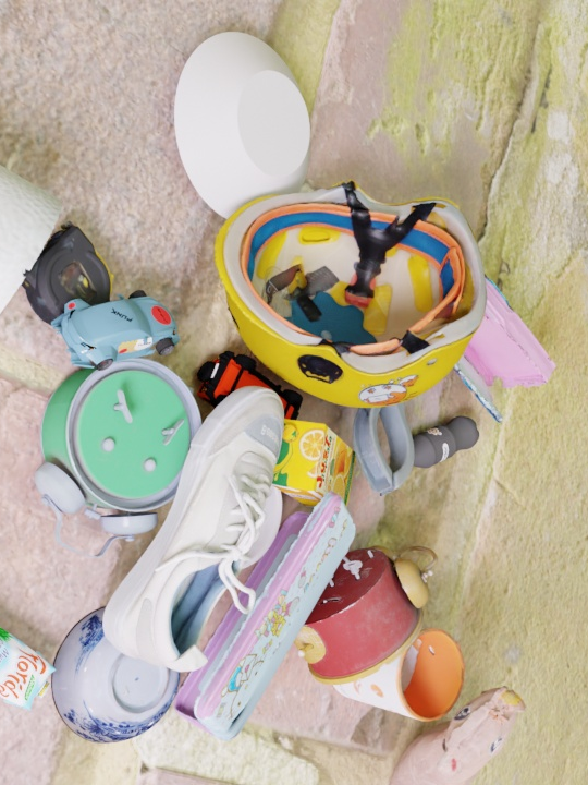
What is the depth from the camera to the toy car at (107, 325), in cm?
78.6
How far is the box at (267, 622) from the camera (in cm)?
84.0
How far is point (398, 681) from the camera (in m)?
0.897
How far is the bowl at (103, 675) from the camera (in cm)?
81.5
